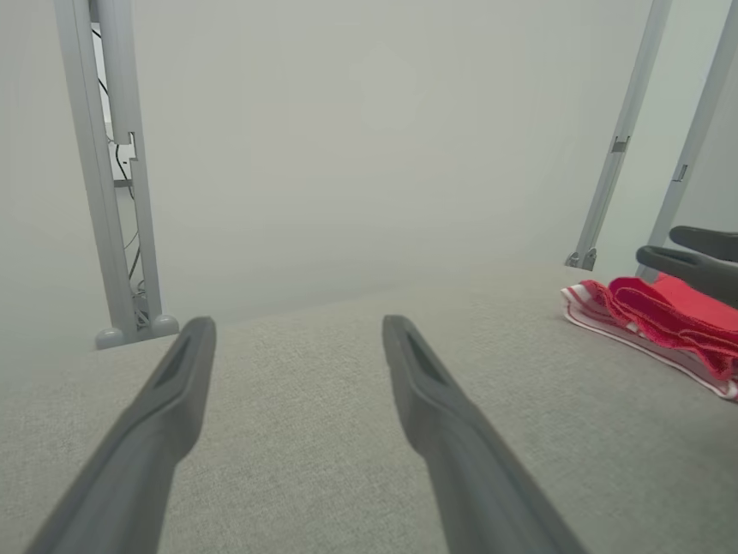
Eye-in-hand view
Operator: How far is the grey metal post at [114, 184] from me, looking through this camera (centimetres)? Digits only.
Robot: 49.0
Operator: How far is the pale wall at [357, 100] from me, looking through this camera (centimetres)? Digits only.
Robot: 62.9
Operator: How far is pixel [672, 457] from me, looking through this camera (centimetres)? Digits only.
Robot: 25.0
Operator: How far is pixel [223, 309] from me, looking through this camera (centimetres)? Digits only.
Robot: 63.6
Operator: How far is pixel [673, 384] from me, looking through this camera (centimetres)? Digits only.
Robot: 32.2
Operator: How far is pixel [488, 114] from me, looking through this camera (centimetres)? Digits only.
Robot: 77.0
